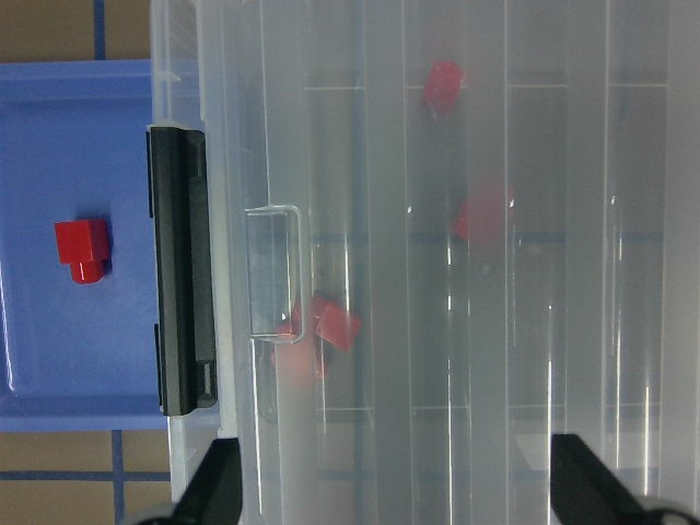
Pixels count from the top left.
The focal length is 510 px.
Prompt: Please tell me the depth of the point at x=140, y=314 as seen from the camera. Answer in metres. Tell me briefly.
Response: About 0.475 m.

Prompt: In this photo, does the point at x=178, y=493 lie less than 0.64 m from the point the shot was taken from?
Response: Yep.

Prompt: What's the camera depth reading for the point at x=23, y=398, in metres? Tell me briefly.
Response: The camera is 0.480 m from the point at x=23, y=398.

Prompt: Compute the depth of the point at x=208, y=392 in camera coordinates. Answer in metres. Tell me briefly.
Response: That's 0.313 m.

Prompt: Compute the norm of the vector from the point at x=140, y=314 to the point at x=35, y=424. Answer in metres. Tell me briefly.
Response: It comes to 0.138 m.

Prompt: How far does the camera sit from the point at x=185, y=418, in metres? Tell me briefly.
Response: Roughly 0.309 m from the viewpoint.

